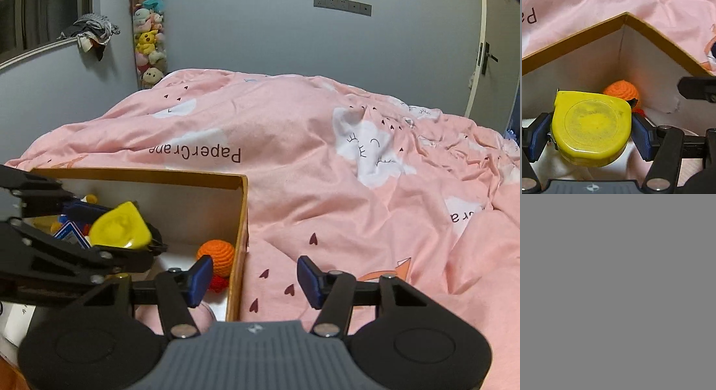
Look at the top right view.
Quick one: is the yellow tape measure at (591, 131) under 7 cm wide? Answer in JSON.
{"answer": true}

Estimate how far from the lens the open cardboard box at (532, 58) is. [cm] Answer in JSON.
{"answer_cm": 16.9}

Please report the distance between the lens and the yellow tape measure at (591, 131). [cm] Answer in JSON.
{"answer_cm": 12.8}

